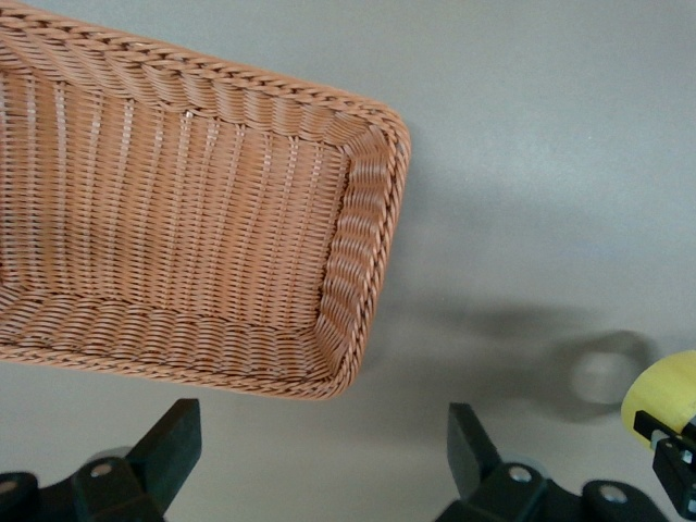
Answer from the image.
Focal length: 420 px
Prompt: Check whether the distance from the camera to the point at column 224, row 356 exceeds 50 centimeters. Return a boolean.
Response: false

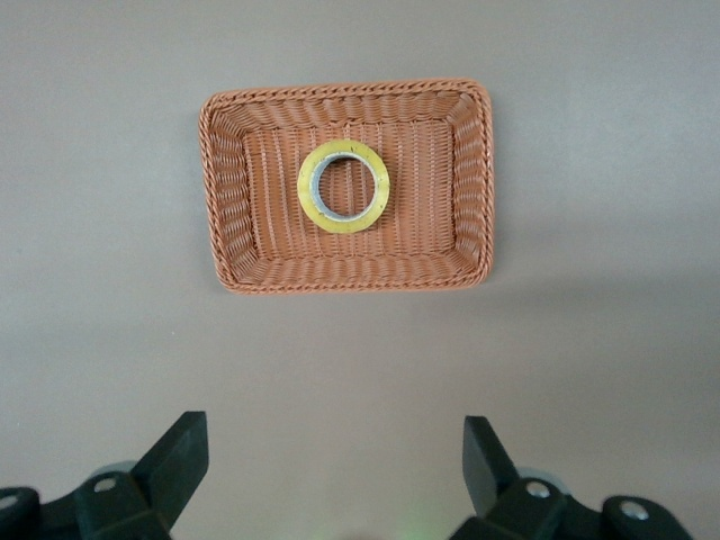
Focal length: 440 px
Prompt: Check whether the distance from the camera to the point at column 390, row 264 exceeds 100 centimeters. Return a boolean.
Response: false

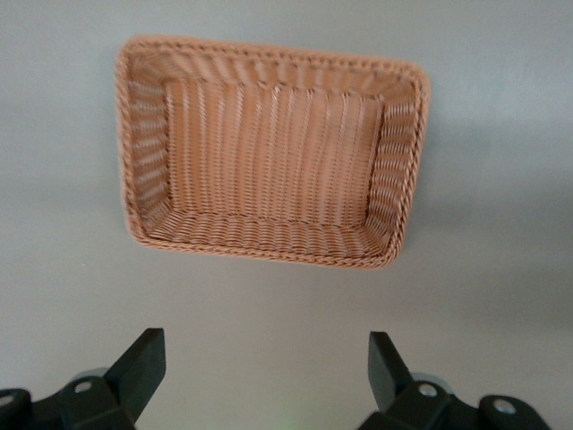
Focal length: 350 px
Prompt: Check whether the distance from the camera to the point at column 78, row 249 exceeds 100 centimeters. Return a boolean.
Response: false

